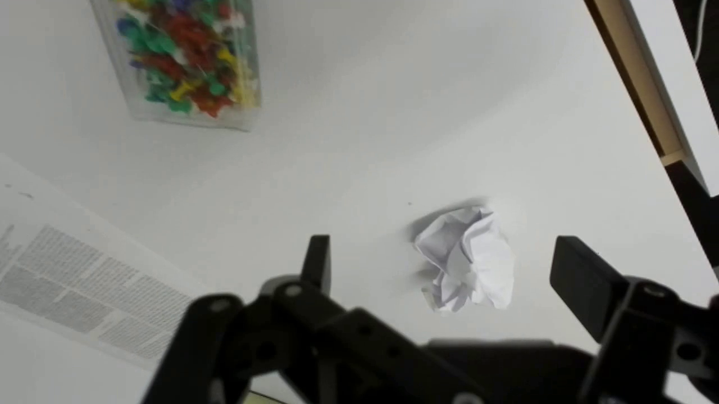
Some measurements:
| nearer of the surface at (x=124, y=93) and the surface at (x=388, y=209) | the surface at (x=124, y=93) |
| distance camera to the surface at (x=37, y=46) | 23.4 cm |
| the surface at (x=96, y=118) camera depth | 26.6 cm |
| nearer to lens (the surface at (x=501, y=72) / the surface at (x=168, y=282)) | the surface at (x=501, y=72) |
